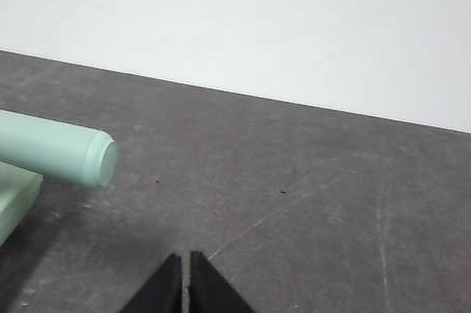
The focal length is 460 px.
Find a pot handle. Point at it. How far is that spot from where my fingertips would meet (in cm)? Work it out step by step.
Where the fingertips would meet: at (186, 268), depth ≈ 12.3 cm
Pot handle: at (77, 154), depth ≈ 23.3 cm
Forward = object depth − fingertip depth = 23.3 − 12.3 = 11.0 cm
Right of the fingertips ≈ -5.4 cm
Down from the fingertips ≈ -3.1 cm
Total distance = √(forward² + right² + down²) = √(11.0² + (-5.4)² + (-3.1)²) = 12.6 cm
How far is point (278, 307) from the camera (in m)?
0.321
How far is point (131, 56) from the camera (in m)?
0.724
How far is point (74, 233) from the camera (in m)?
0.360
